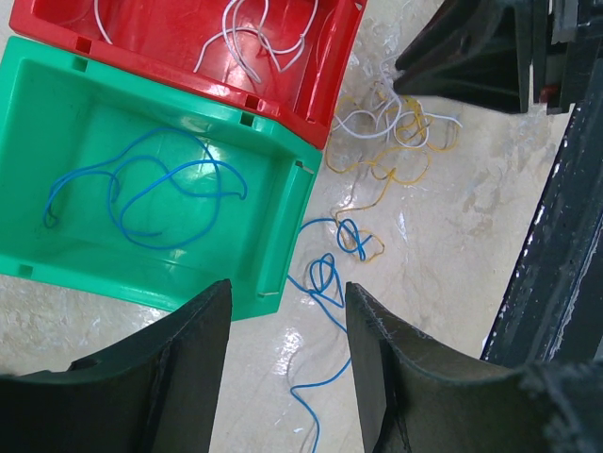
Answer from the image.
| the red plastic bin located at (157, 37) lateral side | left |
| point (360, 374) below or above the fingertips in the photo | below |
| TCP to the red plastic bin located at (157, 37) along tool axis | 19.8 centimetres |
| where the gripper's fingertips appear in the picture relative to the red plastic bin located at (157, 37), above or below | below |
